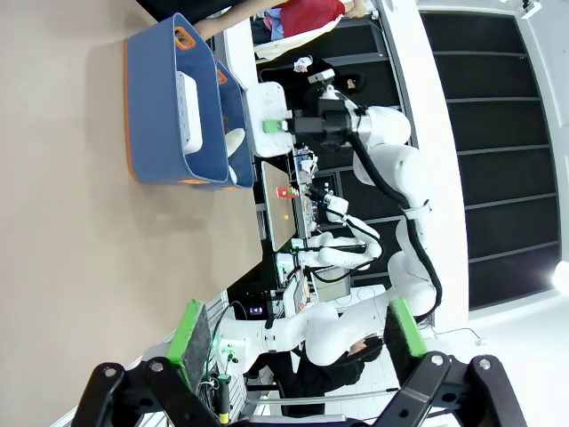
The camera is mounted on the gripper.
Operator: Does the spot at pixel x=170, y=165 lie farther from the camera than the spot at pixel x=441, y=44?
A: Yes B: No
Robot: B
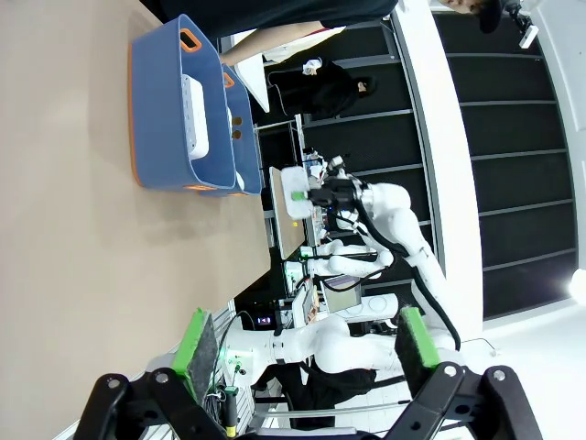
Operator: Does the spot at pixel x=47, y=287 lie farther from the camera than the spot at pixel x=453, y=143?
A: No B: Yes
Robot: A
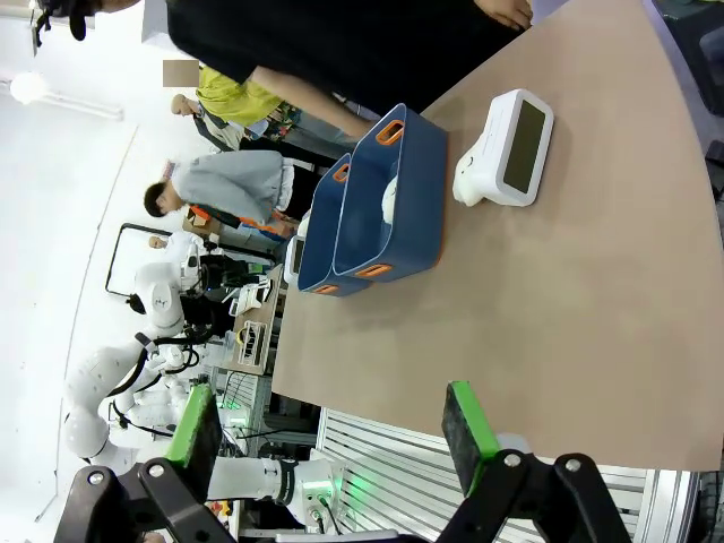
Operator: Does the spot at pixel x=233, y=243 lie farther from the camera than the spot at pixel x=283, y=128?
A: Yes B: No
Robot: A
